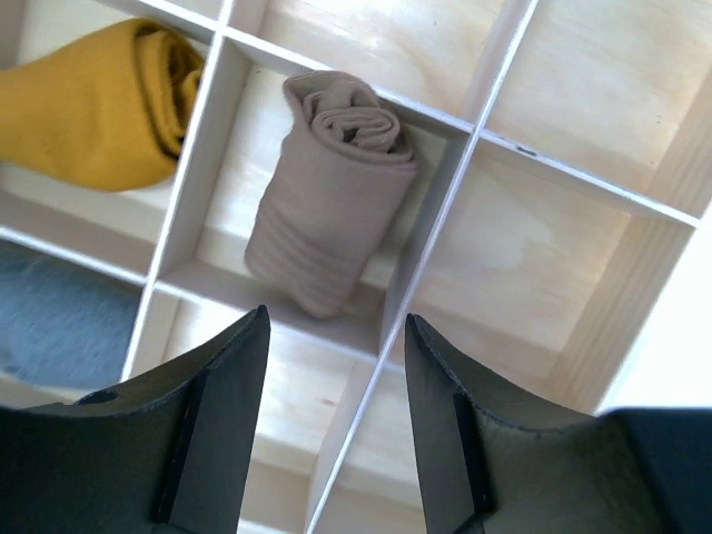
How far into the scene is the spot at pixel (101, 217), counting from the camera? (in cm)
23.1
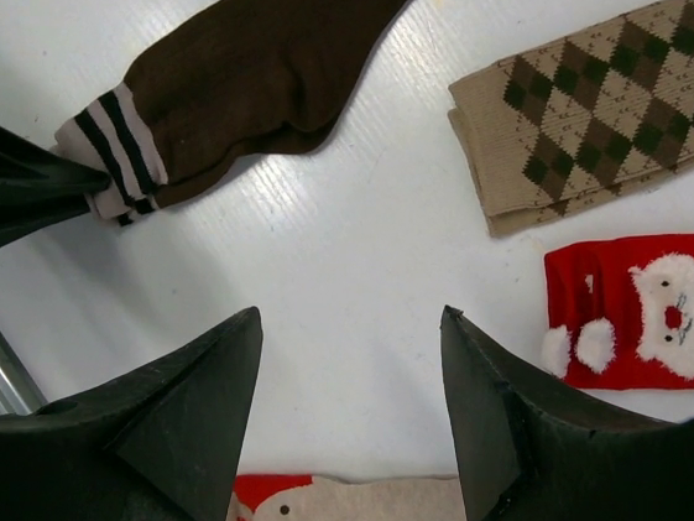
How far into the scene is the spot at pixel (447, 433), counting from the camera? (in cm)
28.4
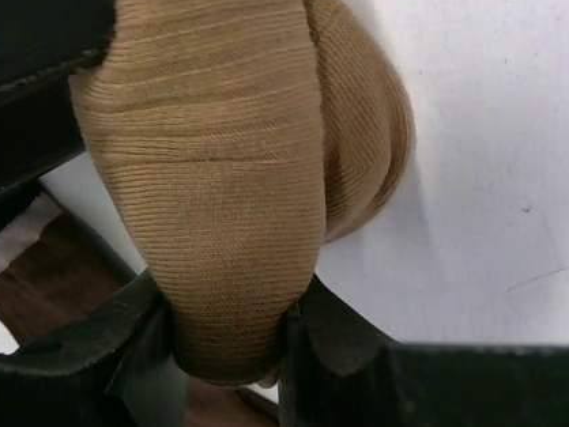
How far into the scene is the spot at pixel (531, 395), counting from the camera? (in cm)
3.4
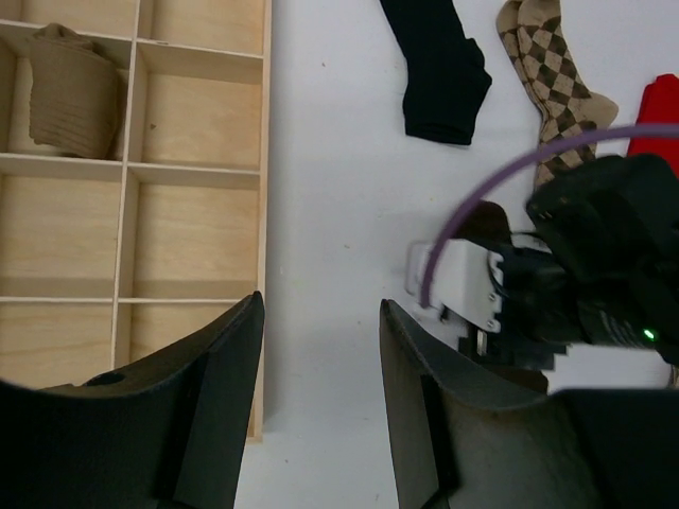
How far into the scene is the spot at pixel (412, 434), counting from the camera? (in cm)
8.4
